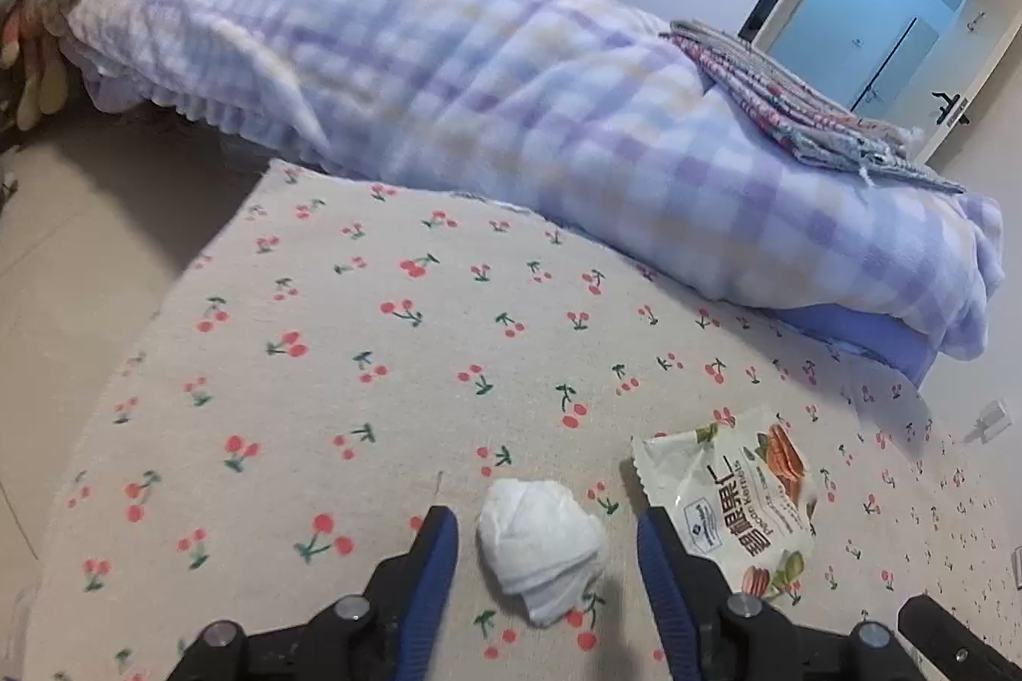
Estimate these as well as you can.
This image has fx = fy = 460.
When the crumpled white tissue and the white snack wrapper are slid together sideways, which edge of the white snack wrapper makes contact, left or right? left
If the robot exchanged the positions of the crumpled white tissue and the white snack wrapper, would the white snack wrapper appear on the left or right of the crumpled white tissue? left
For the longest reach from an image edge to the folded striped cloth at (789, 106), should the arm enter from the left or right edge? left
